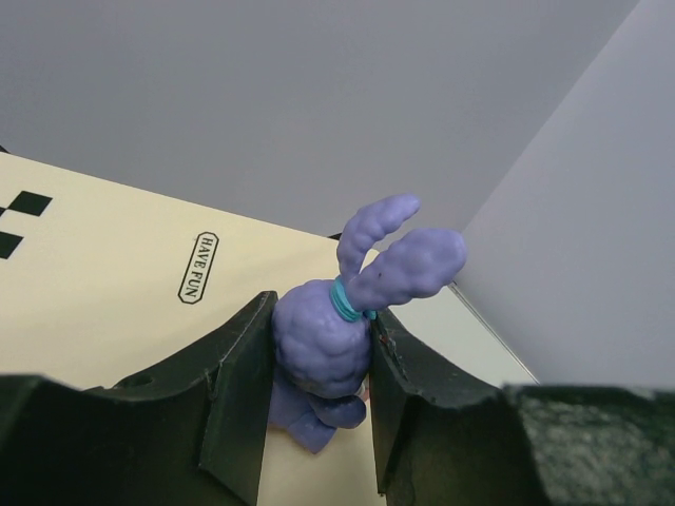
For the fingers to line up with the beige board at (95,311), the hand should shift 8.5 cm to the left.
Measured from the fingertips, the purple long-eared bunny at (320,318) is 3.1 cm away.
